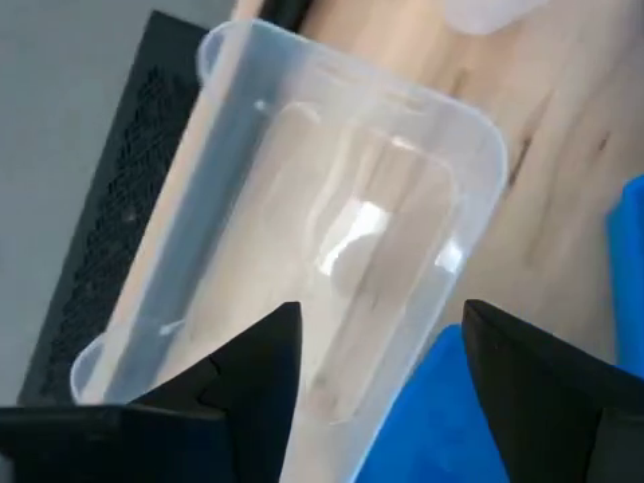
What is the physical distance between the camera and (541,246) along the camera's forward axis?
233mm

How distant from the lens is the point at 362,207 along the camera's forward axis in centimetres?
25.6

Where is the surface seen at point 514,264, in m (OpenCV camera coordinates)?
(0.107, 0.013, 0.237)

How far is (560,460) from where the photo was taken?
65mm

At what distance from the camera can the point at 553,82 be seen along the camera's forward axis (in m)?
0.229

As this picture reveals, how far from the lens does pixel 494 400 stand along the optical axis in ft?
0.283

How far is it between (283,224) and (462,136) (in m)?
0.116

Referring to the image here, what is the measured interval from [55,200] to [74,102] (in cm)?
30.9

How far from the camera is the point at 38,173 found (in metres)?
1.407

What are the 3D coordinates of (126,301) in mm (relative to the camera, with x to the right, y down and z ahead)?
(-125, 38, 283)

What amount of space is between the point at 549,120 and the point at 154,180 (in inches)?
19.74

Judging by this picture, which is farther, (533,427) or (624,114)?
(624,114)

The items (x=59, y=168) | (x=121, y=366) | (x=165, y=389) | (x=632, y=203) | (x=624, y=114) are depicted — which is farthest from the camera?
(x=59, y=168)

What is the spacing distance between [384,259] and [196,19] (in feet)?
4.039

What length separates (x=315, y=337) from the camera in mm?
266

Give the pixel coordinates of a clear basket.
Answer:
(311, 228)

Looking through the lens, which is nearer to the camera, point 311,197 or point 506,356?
point 506,356

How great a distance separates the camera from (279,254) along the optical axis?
0.884 feet
